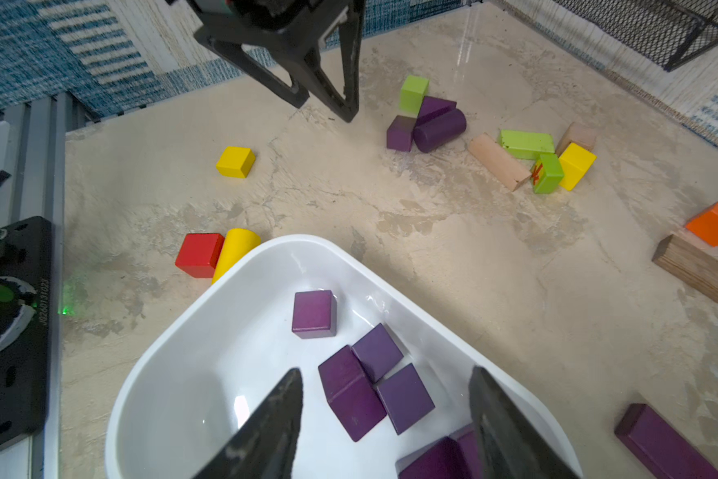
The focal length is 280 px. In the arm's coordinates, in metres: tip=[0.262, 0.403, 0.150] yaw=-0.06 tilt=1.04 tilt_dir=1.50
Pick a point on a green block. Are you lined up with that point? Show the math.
Green block: pixel (414, 92)
Spot straight below the gripper: (385, 405)
Offset right in the picture ≈ 0.033 m
Offset up in the picture ≈ 0.319 m
Picture right, in the arm's axes = (cos(yaw), sin(yaw)) = (cos(-0.06), sin(-0.06)) = (0.998, -0.060)
Picture up, in the arm's axes = (-sin(yaw), cos(yaw)) = (0.060, 0.998)
Move = offset right × picture right + offset up × picture up = 0.033 × (0.998, -0.060) + 0.319 × (0.060, 0.998) = (0.052, 0.316) m
New position = tip + move = (0.262, 0.403) + (0.052, 0.316) = (0.314, 0.719) m
Length of the move = √(0.052² + 0.316²) = 0.320 m
Lined up (within 0.02 m)? 0.320 ≥ 0.02, so no
